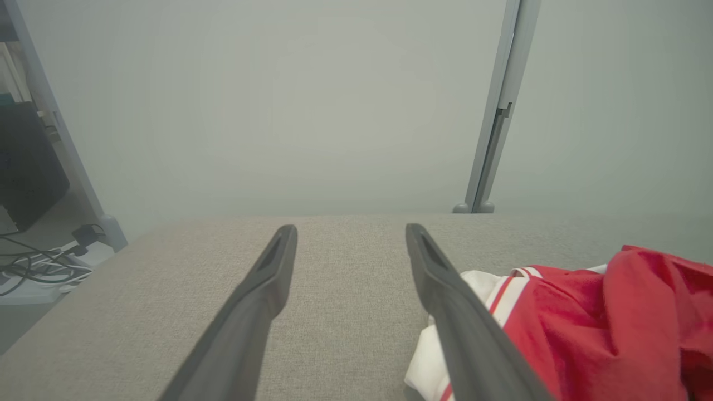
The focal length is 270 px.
> Checking: how far is the surface at (174, 346) from my camera right now?
A. 23.4 centimetres B. 43.3 centimetres C. 80.2 centimetres D. 12.6 centimetres
A
> Checking: how far is the surface at (313, 233) from my camera right now?
A. 39.8 centimetres B. 21.4 centimetres C. 74.1 centimetres
A
> Checking: how far is the grey post at (495, 111) from my camera right now?
A. 65.0 centimetres B. 32.2 centimetres
A
> Checking: how far is the garment at (585, 323) from my camera right now?
A. 8.7 centimetres B. 38.4 centimetres C. 18.3 centimetres
C
